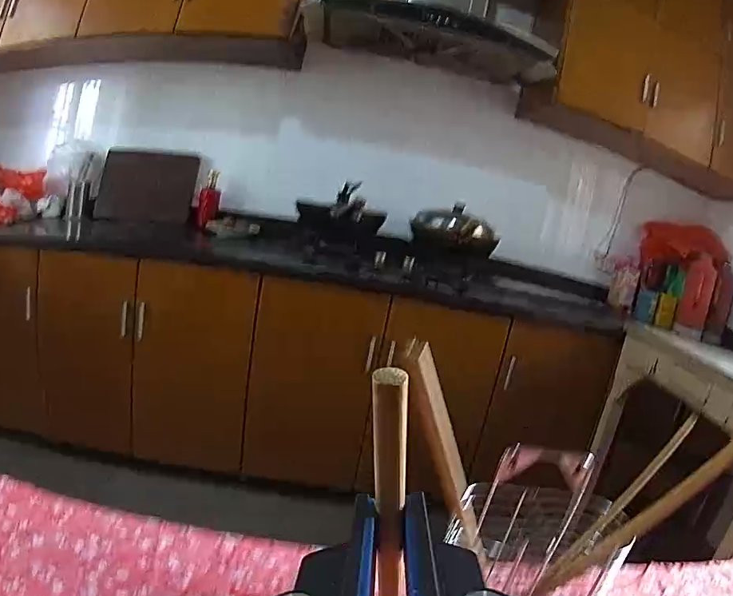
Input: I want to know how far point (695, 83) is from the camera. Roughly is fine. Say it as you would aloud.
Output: one hundred fifty-three centimetres
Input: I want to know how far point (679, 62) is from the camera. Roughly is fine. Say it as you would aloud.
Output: one hundred fifty-one centimetres
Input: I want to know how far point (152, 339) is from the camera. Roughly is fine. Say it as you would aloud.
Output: one hundred thirty-eight centimetres
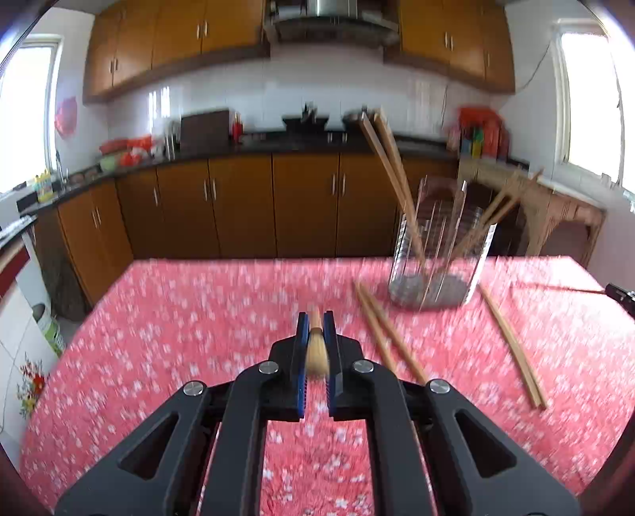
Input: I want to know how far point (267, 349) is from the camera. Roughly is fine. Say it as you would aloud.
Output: twenty-six centimetres
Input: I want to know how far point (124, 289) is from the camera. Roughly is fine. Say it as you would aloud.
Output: thirty-three centimetres
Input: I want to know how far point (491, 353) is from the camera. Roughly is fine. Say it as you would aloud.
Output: twenty-four centimetres
